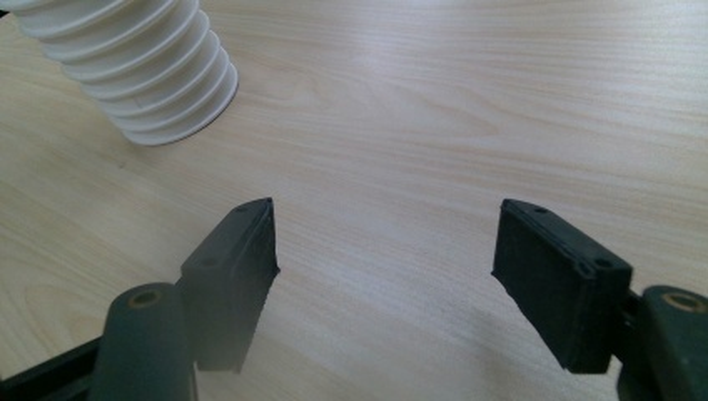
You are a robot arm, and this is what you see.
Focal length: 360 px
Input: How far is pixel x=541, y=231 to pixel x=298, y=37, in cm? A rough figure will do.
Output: Roughly 24 cm.
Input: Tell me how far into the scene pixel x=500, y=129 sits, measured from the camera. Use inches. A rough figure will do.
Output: That's 7 in.
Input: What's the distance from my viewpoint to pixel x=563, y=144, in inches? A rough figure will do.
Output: Close to 7 in.
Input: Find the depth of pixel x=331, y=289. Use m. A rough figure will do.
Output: It's 0.15 m away.
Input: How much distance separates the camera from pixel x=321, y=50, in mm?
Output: Approximately 252 mm.
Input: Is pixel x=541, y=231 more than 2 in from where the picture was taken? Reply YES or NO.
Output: YES
